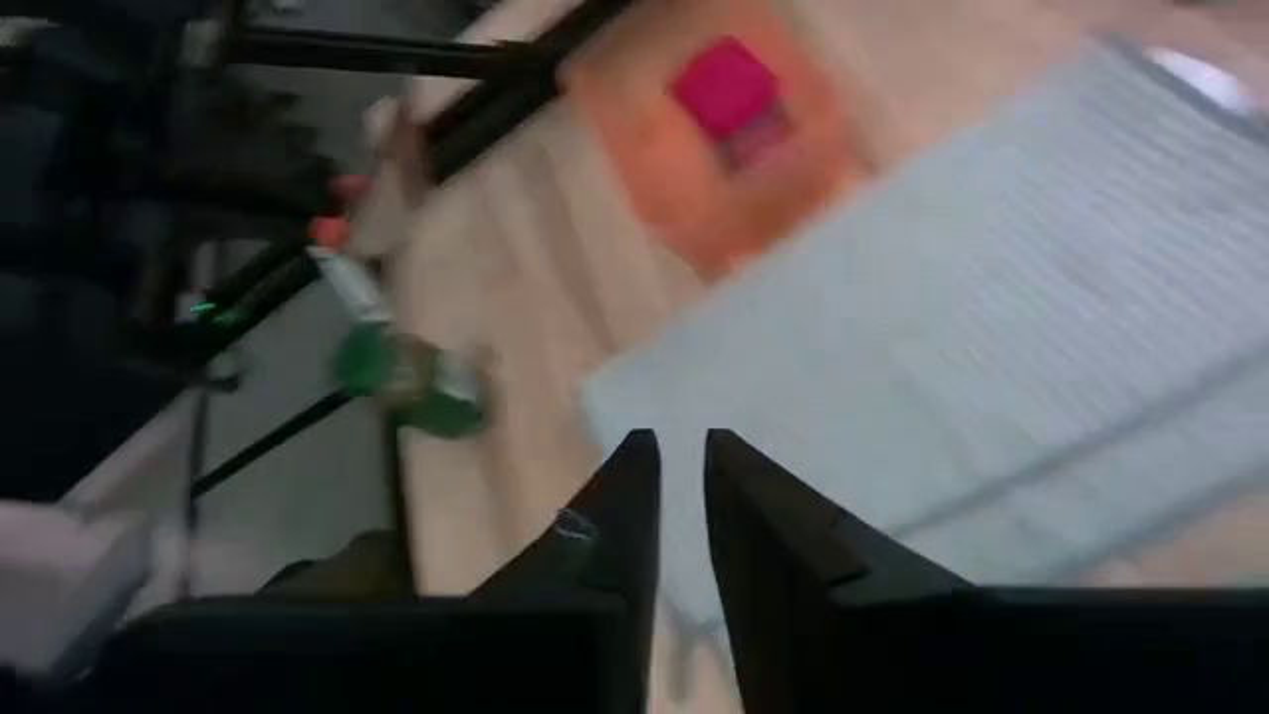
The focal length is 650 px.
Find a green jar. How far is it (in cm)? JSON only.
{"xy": [393, 367], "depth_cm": 38.0}
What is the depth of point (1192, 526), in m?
0.249
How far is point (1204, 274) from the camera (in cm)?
27.5
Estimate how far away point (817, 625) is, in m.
0.062
